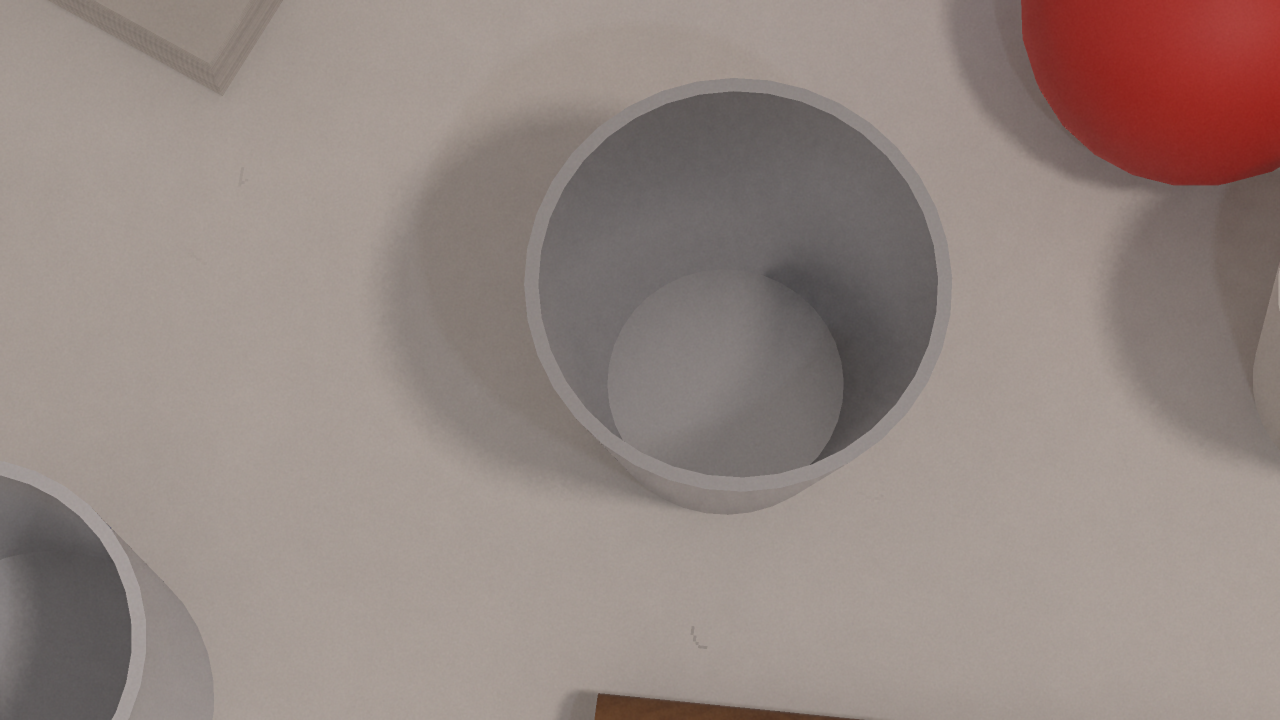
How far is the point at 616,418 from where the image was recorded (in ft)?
2.338

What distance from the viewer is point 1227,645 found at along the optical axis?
2.309 feet

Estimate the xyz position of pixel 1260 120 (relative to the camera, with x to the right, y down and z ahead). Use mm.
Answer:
(141, -55, 671)

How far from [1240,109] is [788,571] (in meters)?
0.152

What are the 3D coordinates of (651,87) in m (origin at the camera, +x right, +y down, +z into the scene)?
(0.003, -0.068, 0.737)

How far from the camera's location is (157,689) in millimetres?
622

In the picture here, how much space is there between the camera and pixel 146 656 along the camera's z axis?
60.5 cm

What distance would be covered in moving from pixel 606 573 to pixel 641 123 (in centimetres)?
12.6

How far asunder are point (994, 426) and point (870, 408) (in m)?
0.063

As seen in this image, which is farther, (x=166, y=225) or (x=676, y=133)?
(x=166, y=225)

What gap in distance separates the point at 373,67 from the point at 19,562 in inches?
5.91

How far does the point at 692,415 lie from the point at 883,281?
0.070m

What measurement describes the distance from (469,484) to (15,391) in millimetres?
113

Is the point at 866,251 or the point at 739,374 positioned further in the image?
the point at 739,374

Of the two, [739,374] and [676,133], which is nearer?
[676,133]

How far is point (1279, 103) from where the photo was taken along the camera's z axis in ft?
2.195

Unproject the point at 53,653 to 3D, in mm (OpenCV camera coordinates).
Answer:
(-139, 70, 699)

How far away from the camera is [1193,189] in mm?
730

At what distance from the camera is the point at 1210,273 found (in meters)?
0.725

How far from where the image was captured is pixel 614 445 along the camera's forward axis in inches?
24.18

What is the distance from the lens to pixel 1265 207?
72.9 cm
